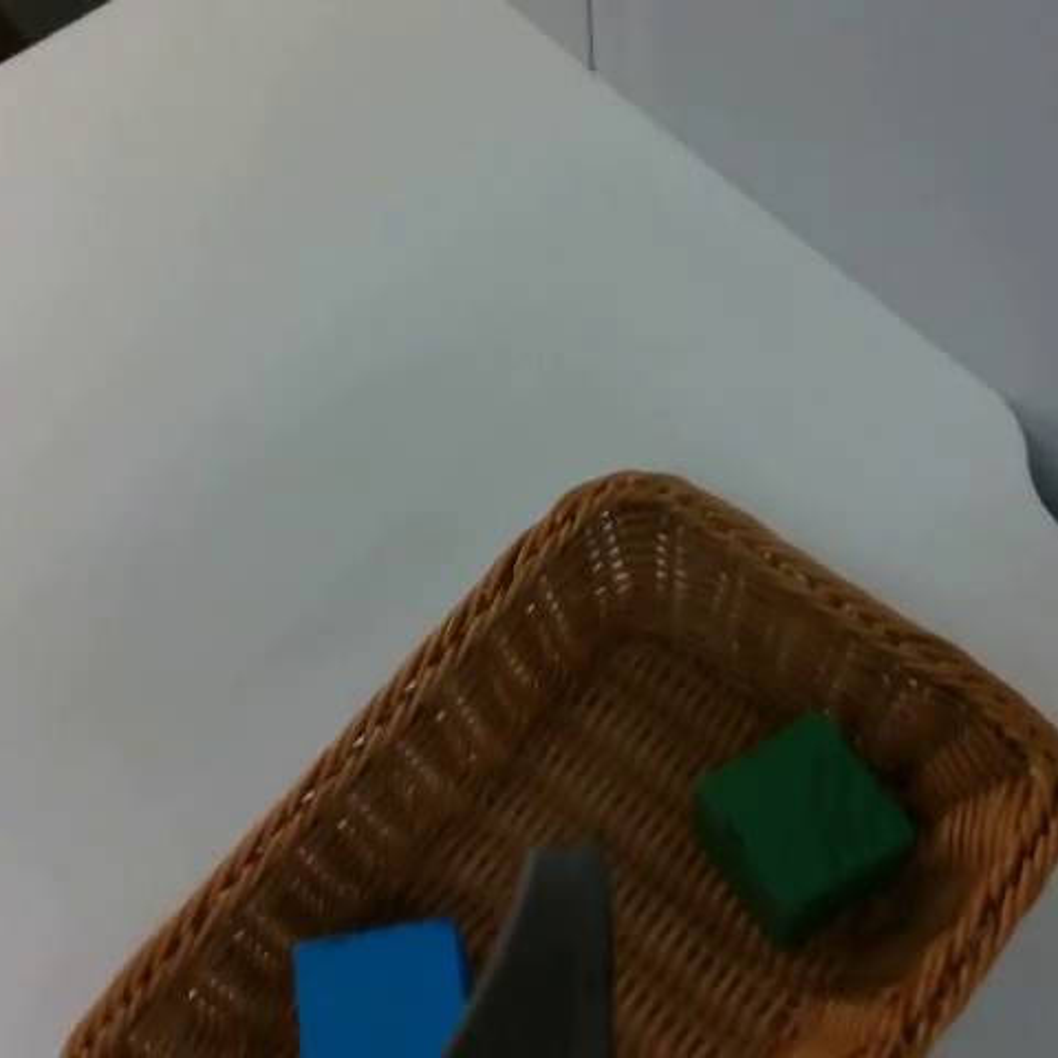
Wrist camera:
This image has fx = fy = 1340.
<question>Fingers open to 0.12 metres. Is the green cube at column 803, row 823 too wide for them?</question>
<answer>no</answer>
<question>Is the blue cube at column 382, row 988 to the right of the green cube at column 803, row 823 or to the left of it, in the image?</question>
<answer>left</answer>
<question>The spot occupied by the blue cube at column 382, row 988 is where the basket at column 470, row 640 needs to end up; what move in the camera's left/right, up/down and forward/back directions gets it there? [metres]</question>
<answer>left 0.025 metres, then down 0.100 metres, then back 0.050 metres</answer>
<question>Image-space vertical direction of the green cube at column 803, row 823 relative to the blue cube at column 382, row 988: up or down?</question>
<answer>up</answer>
